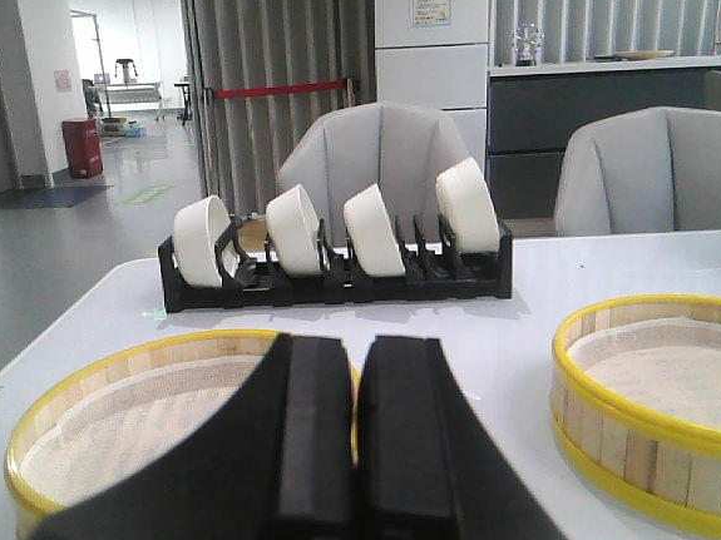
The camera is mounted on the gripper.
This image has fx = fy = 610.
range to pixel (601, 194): 102.9 centimetres.
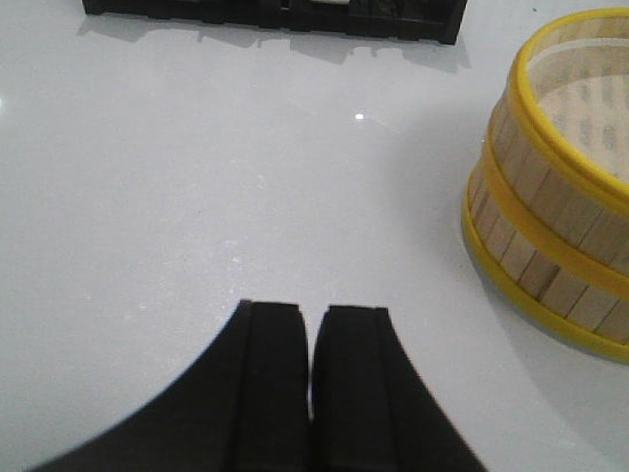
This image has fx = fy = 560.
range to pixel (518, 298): 38.0 centimetres.
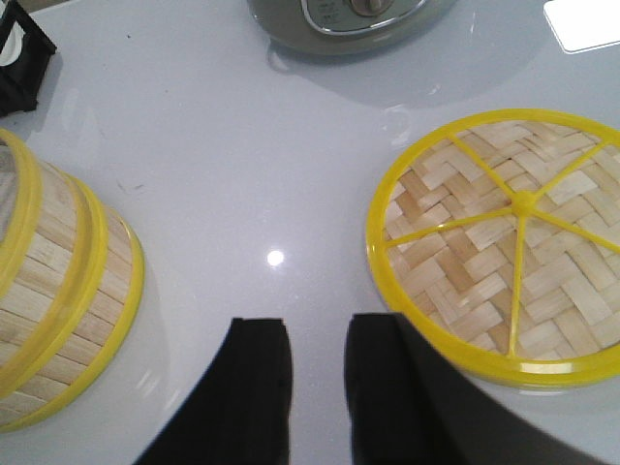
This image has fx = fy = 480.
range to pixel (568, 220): 31.8 centimetres.
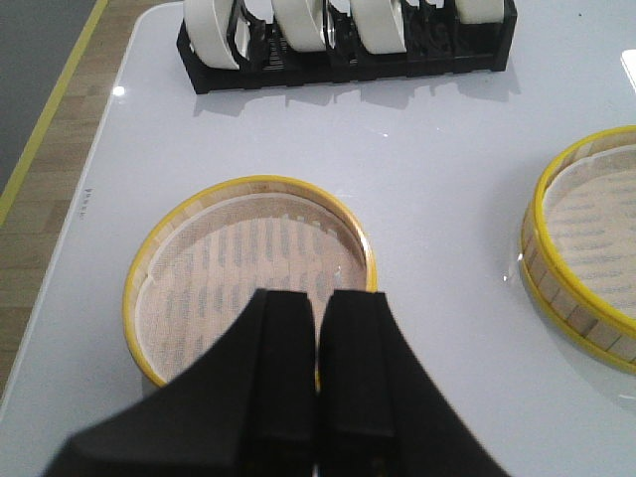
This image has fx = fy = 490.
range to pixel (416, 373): 8.6 centimetres.
